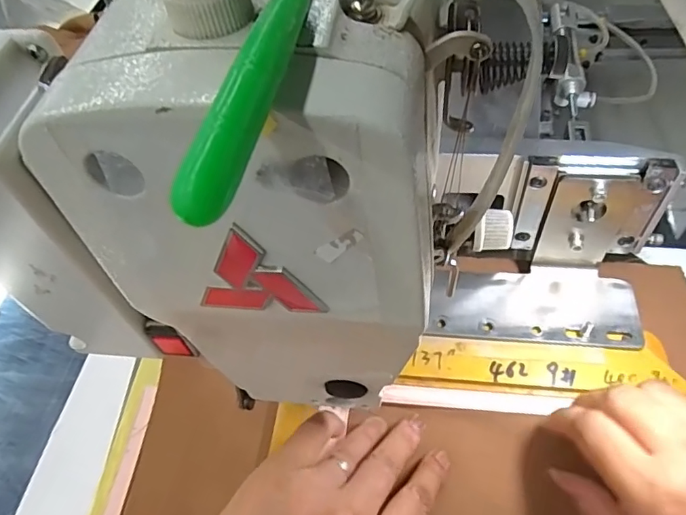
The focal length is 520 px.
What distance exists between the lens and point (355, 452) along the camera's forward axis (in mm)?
281

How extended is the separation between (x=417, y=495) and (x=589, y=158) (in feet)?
0.682

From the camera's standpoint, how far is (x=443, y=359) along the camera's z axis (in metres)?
0.328

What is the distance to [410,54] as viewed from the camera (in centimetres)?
11.9

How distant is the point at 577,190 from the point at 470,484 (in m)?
0.179

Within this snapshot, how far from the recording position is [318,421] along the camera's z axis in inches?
10.34

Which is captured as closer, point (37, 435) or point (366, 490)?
point (366, 490)

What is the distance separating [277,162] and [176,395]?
273 mm

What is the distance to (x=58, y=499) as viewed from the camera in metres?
0.373

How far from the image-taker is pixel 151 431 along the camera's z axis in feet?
1.081

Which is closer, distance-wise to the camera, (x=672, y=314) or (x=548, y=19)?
(x=672, y=314)

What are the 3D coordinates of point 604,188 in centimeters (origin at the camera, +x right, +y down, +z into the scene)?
(14.7, -3.8, 28.4)

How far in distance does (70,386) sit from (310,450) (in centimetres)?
20.0

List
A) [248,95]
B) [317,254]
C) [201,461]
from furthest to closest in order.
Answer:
[201,461], [317,254], [248,95]

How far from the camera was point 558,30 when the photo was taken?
36.6 centimetres

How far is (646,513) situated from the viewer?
0.703 feet

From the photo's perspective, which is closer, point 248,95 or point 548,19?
point 248,95

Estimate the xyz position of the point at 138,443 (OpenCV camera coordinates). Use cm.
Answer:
(-12.6, 11.5, 32.5)

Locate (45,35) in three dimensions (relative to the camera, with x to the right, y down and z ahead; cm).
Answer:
(-8.4, -6.3, 14.7)

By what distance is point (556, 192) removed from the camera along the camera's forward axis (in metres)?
0.296

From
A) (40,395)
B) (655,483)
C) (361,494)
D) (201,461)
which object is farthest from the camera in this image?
(40,395)

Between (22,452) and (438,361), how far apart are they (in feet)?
0.887

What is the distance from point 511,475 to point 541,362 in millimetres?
70
